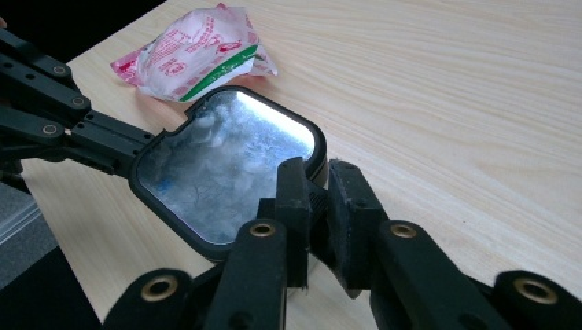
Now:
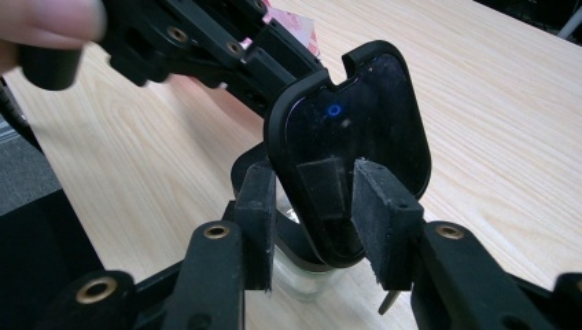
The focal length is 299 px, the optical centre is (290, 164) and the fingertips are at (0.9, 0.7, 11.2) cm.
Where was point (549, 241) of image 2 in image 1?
[563, 176]
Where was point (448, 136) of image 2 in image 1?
[427, 87]
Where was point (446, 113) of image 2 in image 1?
[423, 63]
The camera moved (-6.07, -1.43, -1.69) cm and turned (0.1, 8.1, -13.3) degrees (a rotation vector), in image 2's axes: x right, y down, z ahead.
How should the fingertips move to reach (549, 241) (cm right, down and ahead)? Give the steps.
Match in image 1: (563, 176)
Lens distortion: small
Without the rotation = (563, 176) rotated by (-0.1, -8.1, 13.3) degrees = (486, 227)
Disparity in x = 486 - 549 = -63 px
Pixels from centre = 486 - 290 = 196 px
Depth = (focal length * move right - pixels from centre * move ahead) / disparity = (299 * (-6.07) - 196 * (-1.69)) / (-63) = (-1814.93 - (-331.24)) / (-63) = -1483.69 / (-63) = 23.6 cm
Right of the camera ~ 20.7 cm
Down from the camera ~ 6.1 cm
Offset = (right, down, depth) - fingertips = (20.7, 6.1, 23.6) - (0.9, 0.7, 11.2) = (19.8, 5.4, 12.4) cm
If I closed now, would that point be between the fingertips? no
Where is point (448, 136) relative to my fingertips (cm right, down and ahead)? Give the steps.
Match in image 1: (427, 87)
Lens distortion: small
Without the rotation = (427, 87) rotated by (-0.1, -8.1, 13.3) degrees = (392, 119)
Disparity in x = 392 - 448 = -56 px
Pixels from centre = 392 - 290 = 102 px
Depth = (focal length * move right - pixels from centre * move ahead) / disparity = (299 * (-6.07) - 102 * (-1.69)) / (-56) = (-1814.93 - (-172.38)) / (-56) = -1642.55 / (-56) = 29.3 cm
Right of the camera = (x - centre x) * depth / focal length = (448 - 290) * 29.3 / 299 = 15.5 cm
Down from the camera = (y - centre y) * depth / focal length = (136 - 164) * 29.3 / 299 = -2.7 cm
Offset = (right, down, depth) - fingertips = (15.5, -2.7, 29.3) - (0.9, 0.7, 11.2) = (14.6, -3.4, 18.1) cm
If I closed now, would that point be between the fingertips? no
